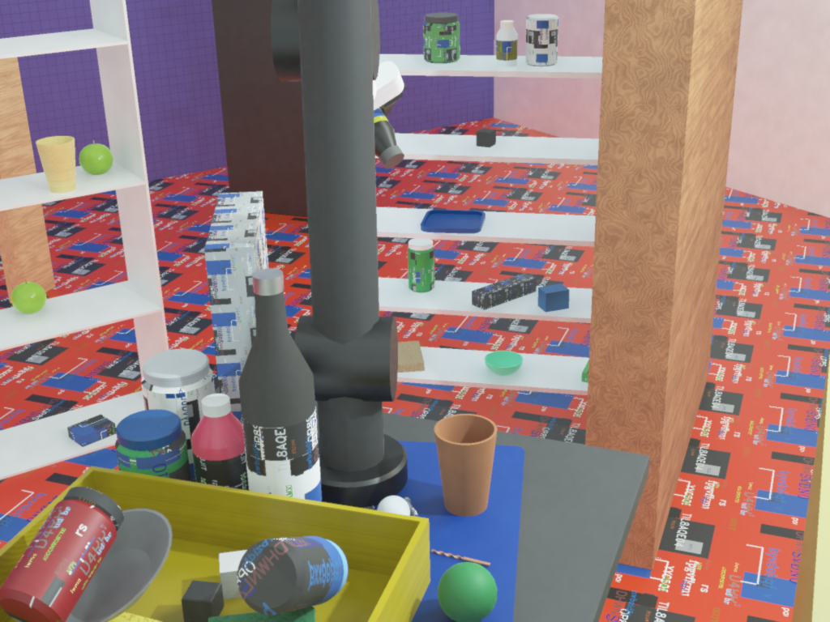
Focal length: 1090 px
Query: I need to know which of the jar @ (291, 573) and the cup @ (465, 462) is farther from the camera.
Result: cup
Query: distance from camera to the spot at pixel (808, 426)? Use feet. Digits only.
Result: 9
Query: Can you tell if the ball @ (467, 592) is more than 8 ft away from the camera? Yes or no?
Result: no
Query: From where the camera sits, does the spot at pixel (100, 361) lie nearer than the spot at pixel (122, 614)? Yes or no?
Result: no
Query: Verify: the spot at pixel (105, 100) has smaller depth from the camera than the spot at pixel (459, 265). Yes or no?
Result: yes
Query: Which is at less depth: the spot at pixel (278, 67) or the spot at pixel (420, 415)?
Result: spot at pixel (278, 67)
